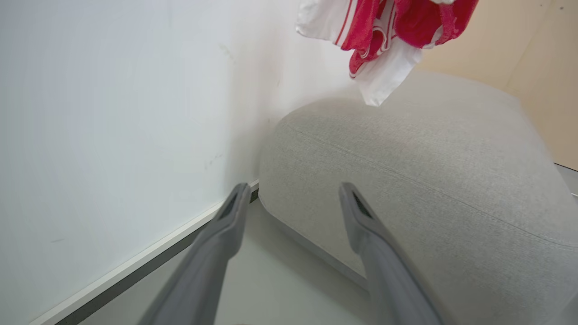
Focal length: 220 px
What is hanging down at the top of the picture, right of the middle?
It is a piece of cloth with a printed pattern.
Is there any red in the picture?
Yes, there is some red in the picture.
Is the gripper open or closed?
It is open.
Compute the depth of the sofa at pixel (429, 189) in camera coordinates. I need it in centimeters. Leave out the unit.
32.9
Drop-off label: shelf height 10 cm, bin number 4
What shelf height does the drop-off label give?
The label gives a shelf height of 10 cm.
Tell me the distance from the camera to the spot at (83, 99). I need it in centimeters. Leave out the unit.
28.5
